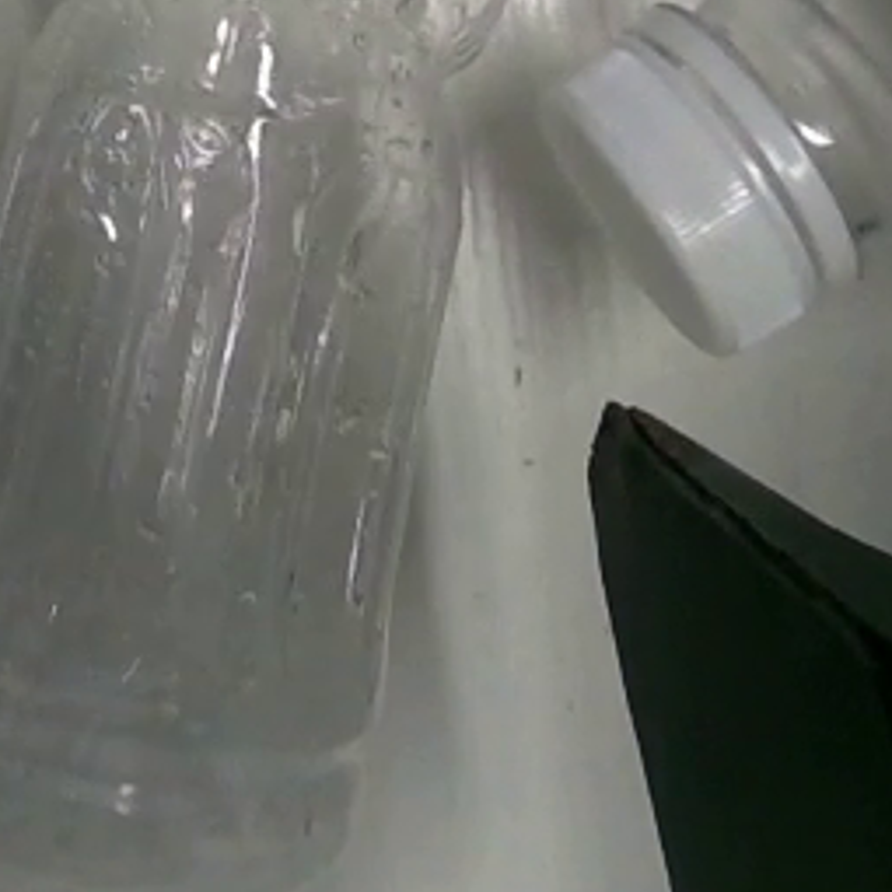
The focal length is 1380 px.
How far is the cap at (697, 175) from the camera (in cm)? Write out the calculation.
True size: about 3.7 cm
Edges: (611, 53), (796, 317)
Size in the image = sqrt((796 - 611)^2 + (317 - 53)^2) = 322 px
Distance = focal length * true size / size in the image = 1380 * 3.7 / 322 = 15.9 cm
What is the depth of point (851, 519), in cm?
21.9
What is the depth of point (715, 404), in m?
0.21
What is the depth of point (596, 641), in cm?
22.1
